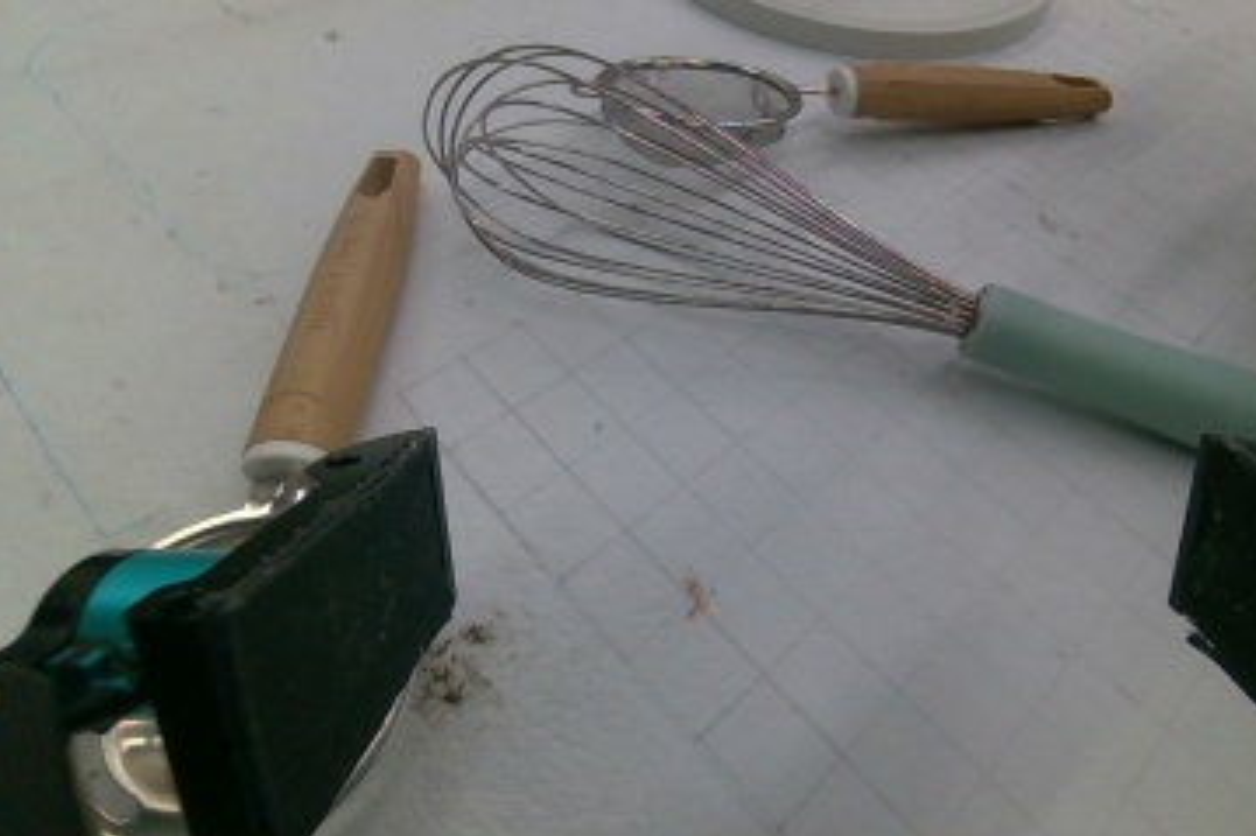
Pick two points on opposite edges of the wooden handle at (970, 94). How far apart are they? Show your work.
True size ≈ 2.0 cm
Endpoints: (969, 125), (971, 69)
Apparent size = √((971 - 969)² + (125 - 69)²) = 56 px
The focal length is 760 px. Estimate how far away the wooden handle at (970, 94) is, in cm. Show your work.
Depth = focal length × true size / apparent size = 760 × 2.0 / 56 = 27.1 cm
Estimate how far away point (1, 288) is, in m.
0.213
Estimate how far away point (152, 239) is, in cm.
22.9
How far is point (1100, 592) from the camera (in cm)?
19.0
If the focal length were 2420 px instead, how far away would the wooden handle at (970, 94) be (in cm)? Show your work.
Depth = focal length × true size / apparent size = 2420 × 2.0 / 56 = 86.4 cm
